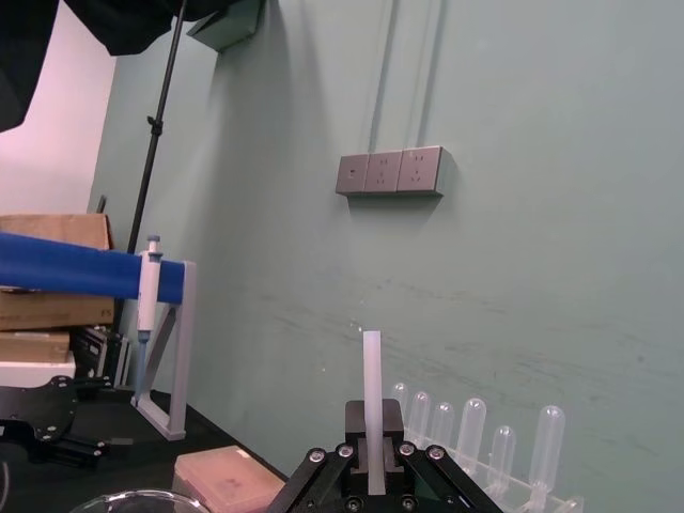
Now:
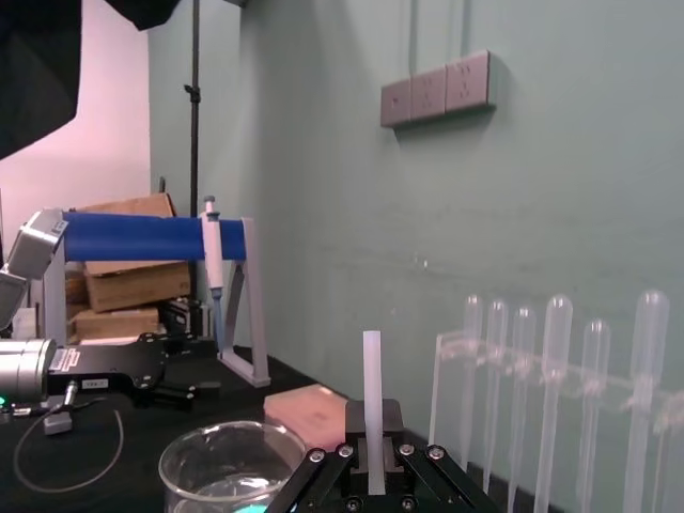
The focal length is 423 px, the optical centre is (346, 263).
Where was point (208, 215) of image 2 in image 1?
[150, 255]
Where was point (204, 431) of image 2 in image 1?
[109, 498]
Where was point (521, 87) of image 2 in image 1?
[465, 183]
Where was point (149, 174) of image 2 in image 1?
[89, 192]
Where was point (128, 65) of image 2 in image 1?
[91, 81]
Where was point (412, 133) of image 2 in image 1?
[363, 204]
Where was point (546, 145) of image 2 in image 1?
[482, 239]
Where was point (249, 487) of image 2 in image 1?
out of view
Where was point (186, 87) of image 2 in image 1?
[149, 118]
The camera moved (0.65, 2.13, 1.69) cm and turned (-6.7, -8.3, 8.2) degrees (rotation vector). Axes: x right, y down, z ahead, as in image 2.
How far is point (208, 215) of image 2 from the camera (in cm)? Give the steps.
Match in image 1: (150, 255)
Lens distortion: small
Without the rotation = (150, 255) rotated by (6.7, 8.3, -8.2) degrees = (217, 230)
Parallax in y = 230 − 215 = 15 px
Pixels from centre = 230 − 263 = -33 px
Depth = (focal length × move down − pixels from centre × move ahead) / parallax = (423 × 2.13 − (-33) × 1.69) / 15 = (900.99 − (-55.77)) / 15 = 956.76 / 15 = 63.8 cm
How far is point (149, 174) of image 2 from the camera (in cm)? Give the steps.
Match in image 1: (89, 192)
Lens distortion: small
Without the rotation = (89, 192) rotated by (6.7, 8.3, -8.2) degrees = (152, 179)
Parallax in y = 179 − 174 = 5 px, too small to triangulate
Depth ≈ 241.3 cm
